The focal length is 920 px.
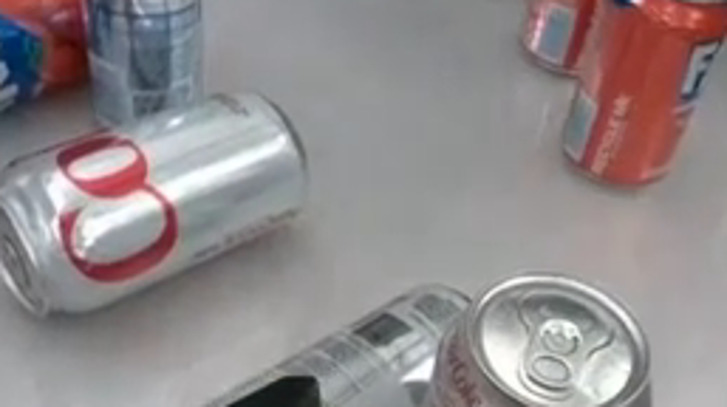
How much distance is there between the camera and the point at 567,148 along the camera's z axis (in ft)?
1.675

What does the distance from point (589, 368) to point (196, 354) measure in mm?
195

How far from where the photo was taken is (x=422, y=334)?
1.096ft

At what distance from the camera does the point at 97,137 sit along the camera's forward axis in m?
0.386

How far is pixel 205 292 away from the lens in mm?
417

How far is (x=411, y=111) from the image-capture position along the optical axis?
537 mm

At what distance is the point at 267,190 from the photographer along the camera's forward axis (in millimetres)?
403

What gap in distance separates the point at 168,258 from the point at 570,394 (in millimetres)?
198

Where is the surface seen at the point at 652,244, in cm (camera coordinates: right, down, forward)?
(15.5, 2.2, 47.4)

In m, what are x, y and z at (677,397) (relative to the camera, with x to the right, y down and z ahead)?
(0.143, 0.088, 0.396)

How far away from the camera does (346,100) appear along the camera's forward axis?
0.539 metres

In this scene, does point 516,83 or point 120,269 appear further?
point 516,83

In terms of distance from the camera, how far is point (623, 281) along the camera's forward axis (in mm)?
451

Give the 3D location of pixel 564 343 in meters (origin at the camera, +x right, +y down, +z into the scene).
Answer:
(0.057, 0.039, 0.251)

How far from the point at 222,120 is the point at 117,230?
67mm

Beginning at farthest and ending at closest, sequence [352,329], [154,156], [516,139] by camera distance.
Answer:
[516,139], [154,156], [352,329]

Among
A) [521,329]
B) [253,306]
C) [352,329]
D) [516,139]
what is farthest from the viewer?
[516,139]

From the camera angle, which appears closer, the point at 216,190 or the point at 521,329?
the point at 521,329

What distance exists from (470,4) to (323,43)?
4.81 inches

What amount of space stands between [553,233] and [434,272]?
74 mm

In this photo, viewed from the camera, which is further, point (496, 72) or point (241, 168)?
point (496, 72)

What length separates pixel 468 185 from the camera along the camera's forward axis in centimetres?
49.4

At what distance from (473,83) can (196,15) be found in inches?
7.28
